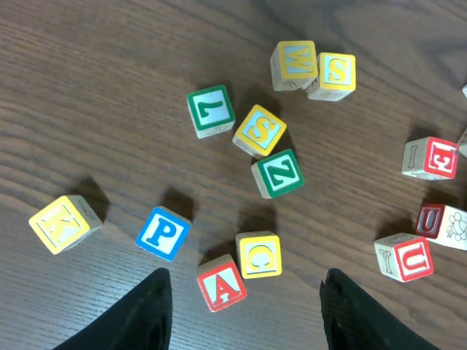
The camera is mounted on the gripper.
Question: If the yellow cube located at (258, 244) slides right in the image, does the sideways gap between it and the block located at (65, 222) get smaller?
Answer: no

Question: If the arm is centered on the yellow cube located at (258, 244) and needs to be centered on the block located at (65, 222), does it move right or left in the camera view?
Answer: left

